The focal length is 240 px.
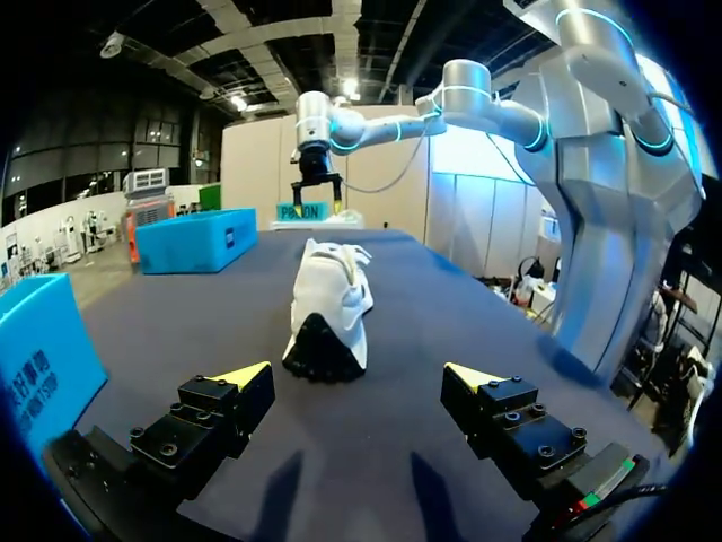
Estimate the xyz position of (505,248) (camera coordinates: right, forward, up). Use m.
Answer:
(1.720, 2.411, 0.322)

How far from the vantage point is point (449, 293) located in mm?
458

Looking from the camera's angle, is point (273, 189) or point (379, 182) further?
point (273, 189)

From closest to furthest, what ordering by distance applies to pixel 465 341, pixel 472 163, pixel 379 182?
1. pixel 465 341
2. pixel 472 163
3. pixel 379 182

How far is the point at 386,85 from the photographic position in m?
4.218

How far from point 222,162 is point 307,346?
303.4 centimetres

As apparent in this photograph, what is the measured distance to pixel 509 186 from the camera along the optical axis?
2.154 m

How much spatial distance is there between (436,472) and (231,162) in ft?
10.216

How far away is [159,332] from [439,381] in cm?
40.0

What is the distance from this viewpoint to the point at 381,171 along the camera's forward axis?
2.184 metres

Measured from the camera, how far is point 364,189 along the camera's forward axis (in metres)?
2.252

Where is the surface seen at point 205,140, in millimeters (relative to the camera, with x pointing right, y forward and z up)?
(-4156, 4690, 3676)

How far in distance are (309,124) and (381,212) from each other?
183.2 cm

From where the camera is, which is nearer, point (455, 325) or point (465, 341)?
point (465, 341)

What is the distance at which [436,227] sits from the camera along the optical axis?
7.661 feet

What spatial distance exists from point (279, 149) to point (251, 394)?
2792 millimetres

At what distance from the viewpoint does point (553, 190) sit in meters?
0.463

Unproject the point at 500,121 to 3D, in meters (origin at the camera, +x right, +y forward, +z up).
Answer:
(0.339, 0.409, 0.373)

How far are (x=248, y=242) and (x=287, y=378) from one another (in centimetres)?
66.0

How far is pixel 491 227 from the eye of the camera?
235.5cm

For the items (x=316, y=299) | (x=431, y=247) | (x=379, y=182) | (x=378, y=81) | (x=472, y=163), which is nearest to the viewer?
(x=316, y=299)

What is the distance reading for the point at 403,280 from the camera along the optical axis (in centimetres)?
52.0
